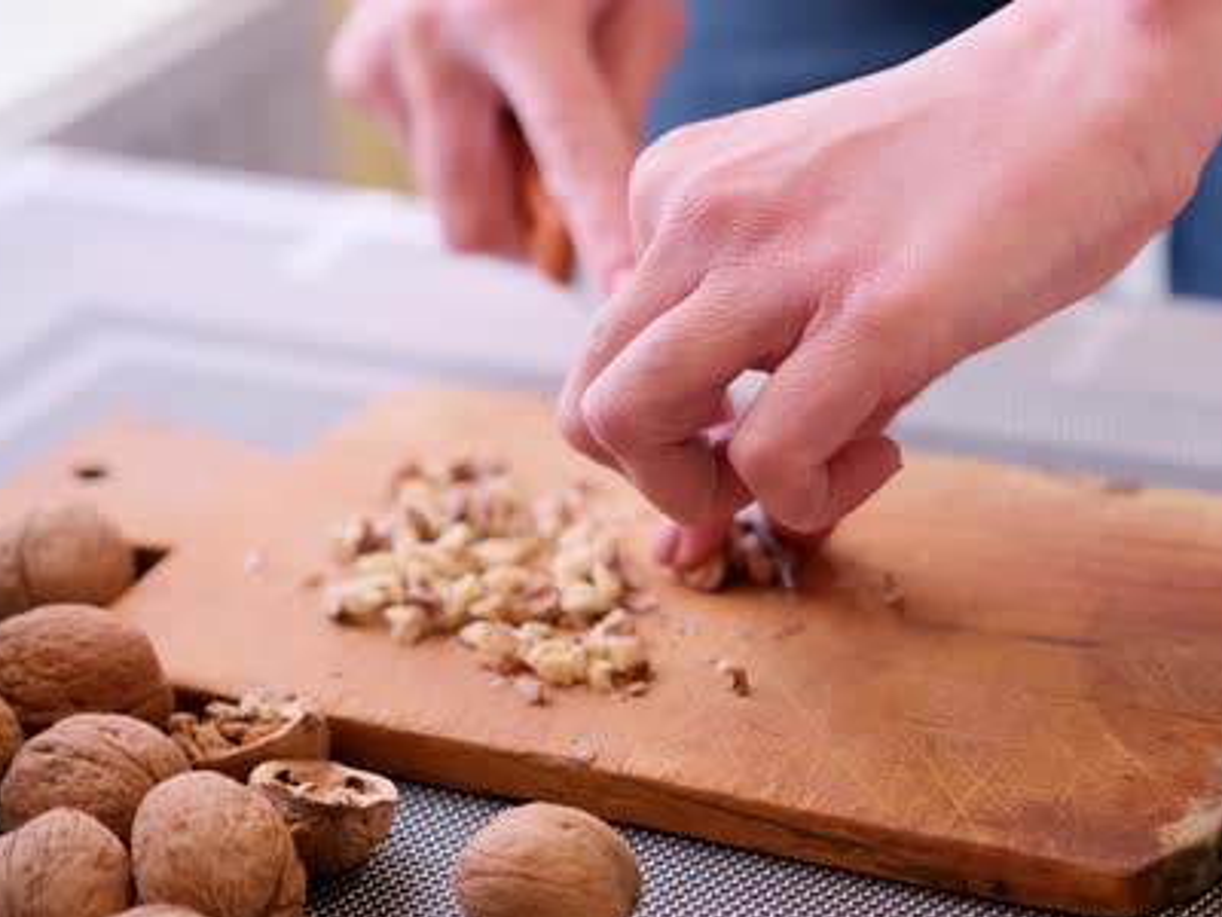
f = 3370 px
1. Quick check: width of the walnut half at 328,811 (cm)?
2.9
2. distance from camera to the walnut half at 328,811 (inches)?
26.2
